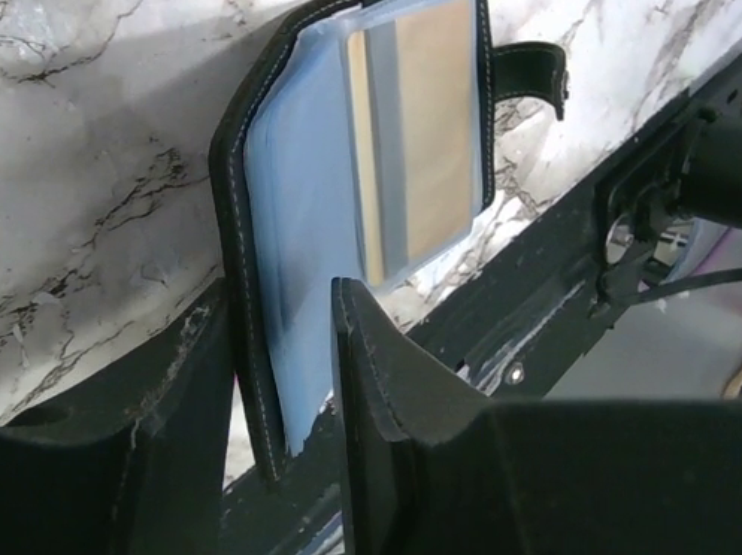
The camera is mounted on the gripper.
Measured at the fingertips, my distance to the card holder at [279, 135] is 3.8 centimeters.
